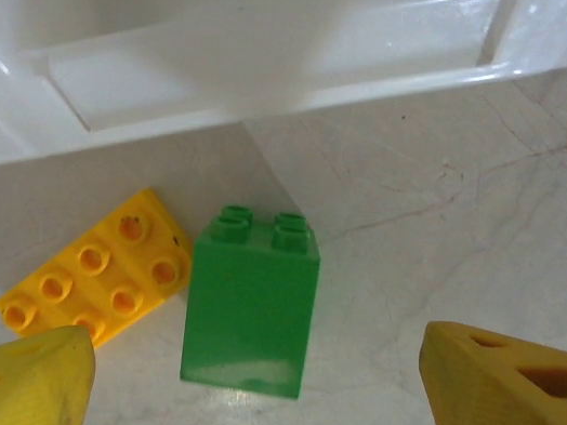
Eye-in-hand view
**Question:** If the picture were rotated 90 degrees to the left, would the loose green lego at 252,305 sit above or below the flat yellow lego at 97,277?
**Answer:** above

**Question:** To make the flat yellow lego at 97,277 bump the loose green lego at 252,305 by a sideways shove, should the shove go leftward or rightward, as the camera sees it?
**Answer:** rightward

